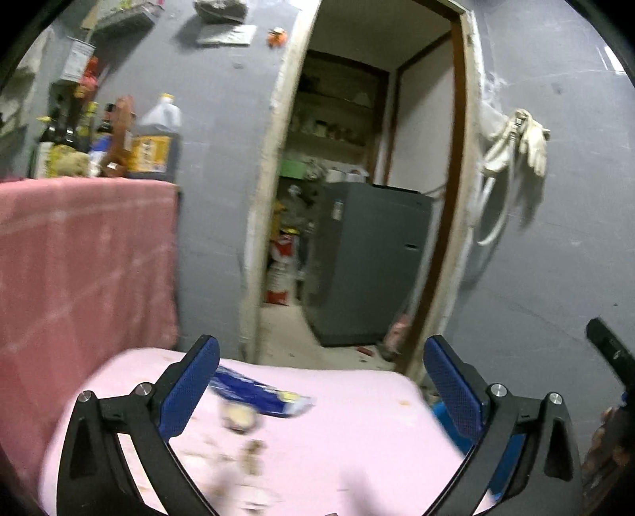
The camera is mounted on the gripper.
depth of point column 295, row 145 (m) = 1.75
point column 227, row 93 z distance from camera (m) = 0.51
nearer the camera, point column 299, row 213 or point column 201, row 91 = point column 201, row 91
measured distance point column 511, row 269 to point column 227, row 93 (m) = 1.07
